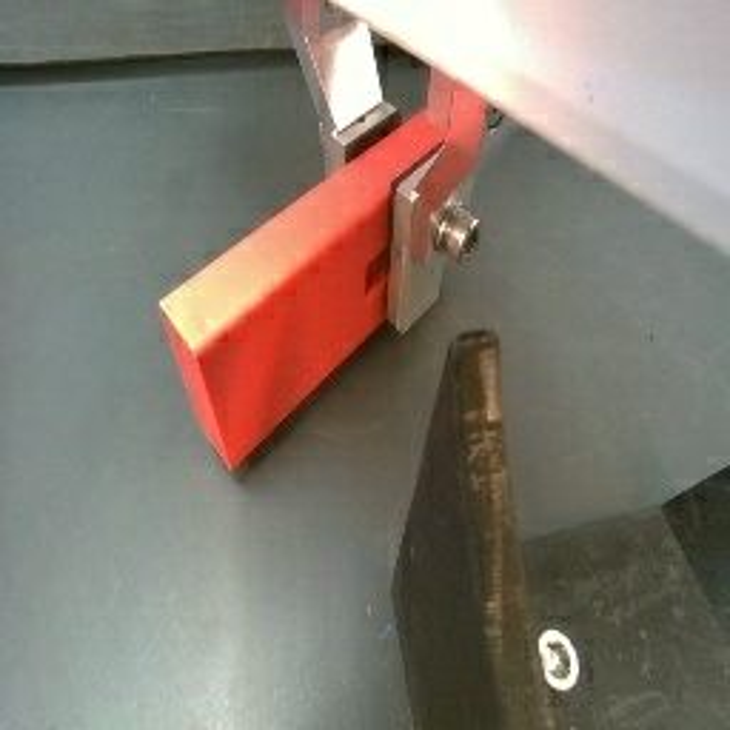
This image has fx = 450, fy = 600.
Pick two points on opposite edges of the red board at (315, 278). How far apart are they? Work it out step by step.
Physical size ~ 4.6 cm
Opposite edges: (265, 226), (370, 334)
Apparent size = sqrt((370 - 265)**2 + (334 - 226)**2) = 151 px
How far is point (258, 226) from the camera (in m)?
0.179
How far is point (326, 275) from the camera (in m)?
0.118
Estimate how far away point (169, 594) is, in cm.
11.3
